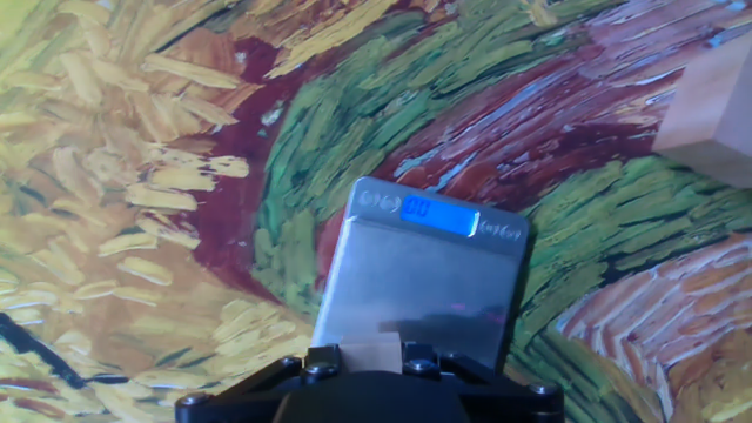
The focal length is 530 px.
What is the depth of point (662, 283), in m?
0.315
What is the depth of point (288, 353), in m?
0.317
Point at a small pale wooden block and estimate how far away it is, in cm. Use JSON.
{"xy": [703, 139], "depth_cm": 26.6}
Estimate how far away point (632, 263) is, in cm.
31.5
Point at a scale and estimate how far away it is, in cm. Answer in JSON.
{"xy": [429, 254], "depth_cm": 30.5}
